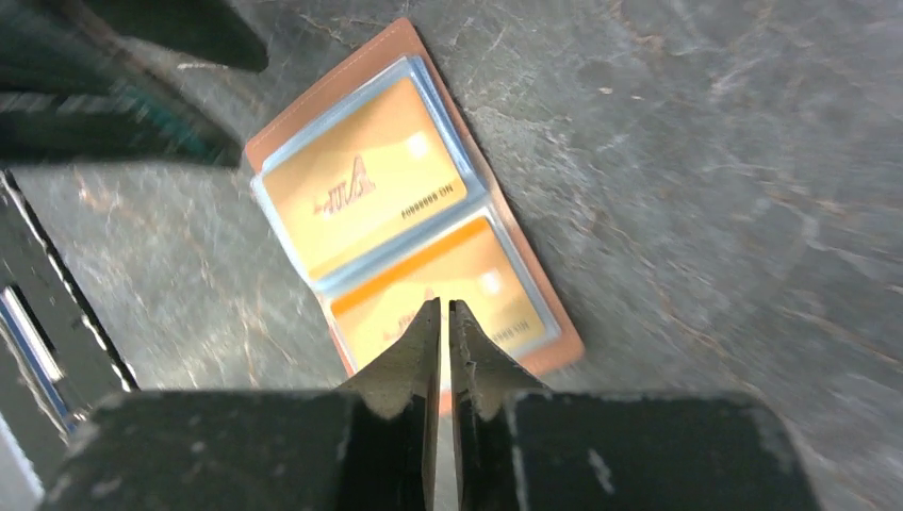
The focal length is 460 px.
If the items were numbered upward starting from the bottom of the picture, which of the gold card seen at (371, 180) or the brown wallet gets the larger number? The brown wallet
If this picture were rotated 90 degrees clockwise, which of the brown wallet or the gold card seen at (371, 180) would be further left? The gold card
